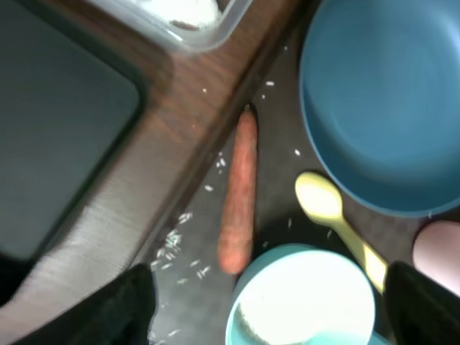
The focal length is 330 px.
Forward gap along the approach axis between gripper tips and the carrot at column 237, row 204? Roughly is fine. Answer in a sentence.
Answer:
Along where the gripper points, the separation between its tips and the carrot at column 237, row 204 is 0.14 meters.
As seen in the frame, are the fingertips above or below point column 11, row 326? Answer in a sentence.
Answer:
The fingertips appear above point column 11, row 326 in the frame.
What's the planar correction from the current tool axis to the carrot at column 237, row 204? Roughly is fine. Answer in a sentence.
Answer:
In the gripper's frame, pointing the fingers straight at the carrot at column 237, row 204 calls for a shift of 0.02 meters left and 0.07 meters down.
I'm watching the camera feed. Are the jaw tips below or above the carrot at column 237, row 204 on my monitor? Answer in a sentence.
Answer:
In the picture, the jaw tips are below the carrot at column 237, row 204.
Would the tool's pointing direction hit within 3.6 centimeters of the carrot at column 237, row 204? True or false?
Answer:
False
